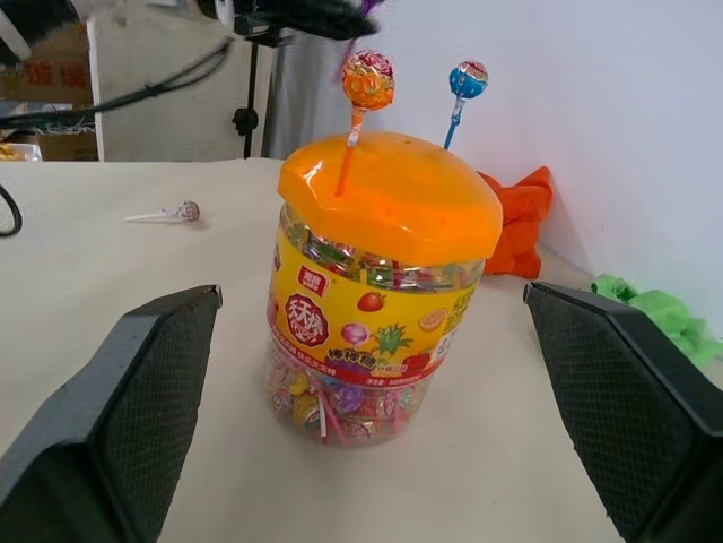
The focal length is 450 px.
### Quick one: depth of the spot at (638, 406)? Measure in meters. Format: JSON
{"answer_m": 0.065}

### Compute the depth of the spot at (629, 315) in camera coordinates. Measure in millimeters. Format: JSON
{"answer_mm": 75}

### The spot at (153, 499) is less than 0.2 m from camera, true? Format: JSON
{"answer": true}

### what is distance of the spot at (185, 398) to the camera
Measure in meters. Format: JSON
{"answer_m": 0.080}

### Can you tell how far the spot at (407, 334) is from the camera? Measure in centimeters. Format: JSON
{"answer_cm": 28.4}

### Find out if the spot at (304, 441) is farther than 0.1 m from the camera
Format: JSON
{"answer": true}

